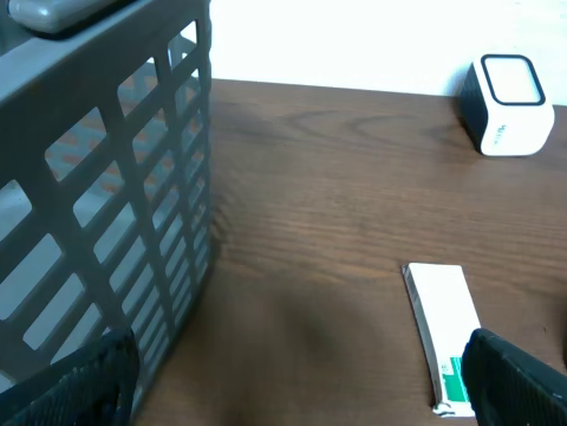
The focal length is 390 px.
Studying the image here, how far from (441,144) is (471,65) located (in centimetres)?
11.1

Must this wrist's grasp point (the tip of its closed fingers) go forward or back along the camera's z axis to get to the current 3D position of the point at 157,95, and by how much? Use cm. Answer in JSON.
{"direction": "forward", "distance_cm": 6.1}

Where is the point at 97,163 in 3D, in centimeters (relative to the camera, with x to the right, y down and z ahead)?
(-6.2, -1.6, 13.1)

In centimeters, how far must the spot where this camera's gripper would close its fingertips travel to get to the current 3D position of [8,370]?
9.0

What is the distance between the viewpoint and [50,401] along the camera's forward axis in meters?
0.065

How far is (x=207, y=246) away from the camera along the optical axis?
29.8 cm

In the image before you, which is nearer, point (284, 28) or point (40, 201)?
point (40, 201)

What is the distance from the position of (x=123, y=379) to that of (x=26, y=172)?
0.057 metres

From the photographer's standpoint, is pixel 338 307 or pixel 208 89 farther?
pixel 338 307

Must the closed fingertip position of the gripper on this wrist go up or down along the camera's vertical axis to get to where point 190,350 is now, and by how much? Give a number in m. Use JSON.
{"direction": "down", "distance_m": 0.076}

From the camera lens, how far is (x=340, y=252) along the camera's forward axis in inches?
14.90

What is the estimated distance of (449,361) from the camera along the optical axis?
0.286 metres

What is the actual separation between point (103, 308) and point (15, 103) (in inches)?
3.98

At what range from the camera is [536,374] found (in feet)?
0.220

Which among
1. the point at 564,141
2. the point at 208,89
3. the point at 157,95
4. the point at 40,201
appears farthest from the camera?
the point at 564,141

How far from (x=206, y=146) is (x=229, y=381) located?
0.180 metres

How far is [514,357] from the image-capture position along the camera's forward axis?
7.4 centimetres

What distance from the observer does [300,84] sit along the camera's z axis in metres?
0.589

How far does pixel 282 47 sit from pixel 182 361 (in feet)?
1.443

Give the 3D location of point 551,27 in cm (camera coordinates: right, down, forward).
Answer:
(36.0, -24.9, 49.8)

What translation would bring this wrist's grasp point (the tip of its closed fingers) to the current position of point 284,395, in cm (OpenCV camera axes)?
(-0.2, 10.3, 19.2)

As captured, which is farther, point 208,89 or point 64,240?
point 208,89

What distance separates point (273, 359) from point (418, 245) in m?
0.187

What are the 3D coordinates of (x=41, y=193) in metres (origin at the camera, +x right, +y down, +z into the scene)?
(-0.067, -0.005, 0.109)

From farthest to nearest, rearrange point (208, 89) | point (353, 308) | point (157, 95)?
point (353, 308)
point (208, 89)
point (157, 95)

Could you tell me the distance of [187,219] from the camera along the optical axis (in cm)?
23.4

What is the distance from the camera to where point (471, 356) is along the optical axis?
0.292 ft
